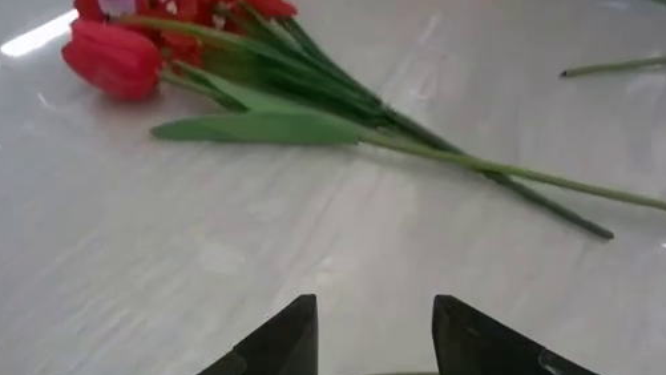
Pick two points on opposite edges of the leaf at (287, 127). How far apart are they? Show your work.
True size: about 9.7 cm
Opposite edges: (164, 124), (358, 130)
Size in pixels = sqrt((358 - 164)^2 + (130 - 124)^2) = 194 px
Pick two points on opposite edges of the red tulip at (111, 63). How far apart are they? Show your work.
True size: about 3.2 cm
Opposite edges: (102, 90), (123, 28)
Size in pixels = sqrt((123 - 102)^2 + (90 - 28)^2) = 65 px
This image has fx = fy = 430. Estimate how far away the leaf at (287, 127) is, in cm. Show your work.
Depth = focal length * true size / size in pixels = 430 * 9.7 / 194 = 21.5 cm
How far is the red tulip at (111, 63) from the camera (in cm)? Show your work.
Depth = focal length * true size / size in pixels = 430 * 3.2 / 65 = 21.2 cm
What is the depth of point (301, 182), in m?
0.21
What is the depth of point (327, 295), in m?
0.17
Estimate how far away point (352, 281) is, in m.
0.17
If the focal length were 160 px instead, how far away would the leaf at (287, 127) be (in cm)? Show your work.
Depth = focal length * true size / size in pixels = 160 * 9.7 / 194 = 8.0 cm
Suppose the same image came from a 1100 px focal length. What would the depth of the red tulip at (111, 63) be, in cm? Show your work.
Depth = focal length * true size / size in pixels = 1100 * 3.2 / 65 = 54.2 cm
